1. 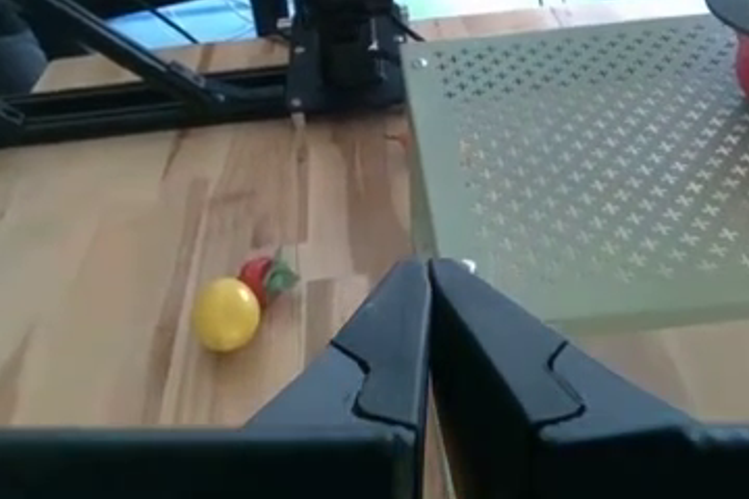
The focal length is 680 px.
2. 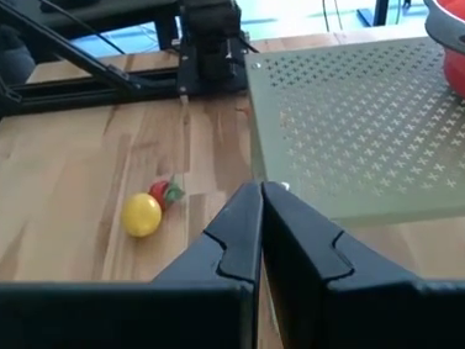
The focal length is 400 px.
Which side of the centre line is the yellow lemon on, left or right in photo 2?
left

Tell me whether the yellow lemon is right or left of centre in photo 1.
left

